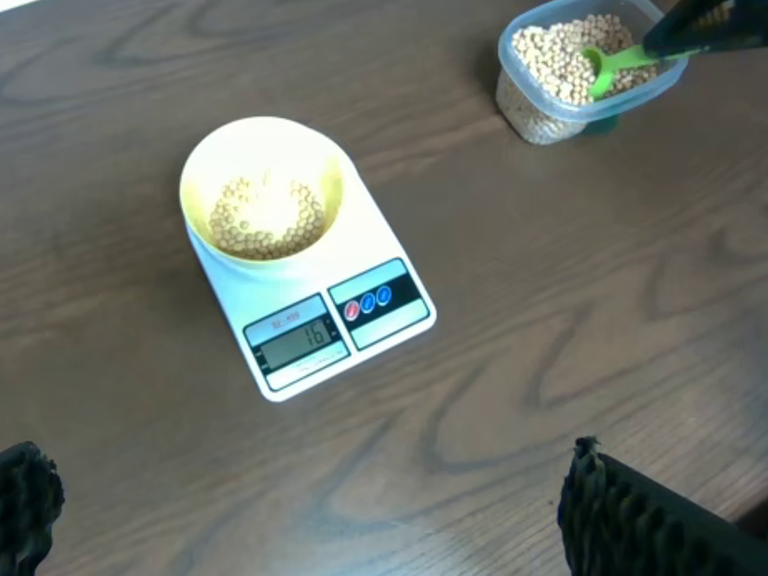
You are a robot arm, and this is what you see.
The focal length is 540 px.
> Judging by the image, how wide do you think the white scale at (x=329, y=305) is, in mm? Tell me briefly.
149mm or so.
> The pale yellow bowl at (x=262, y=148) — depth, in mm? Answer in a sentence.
It's roughly 424mm from the lens.
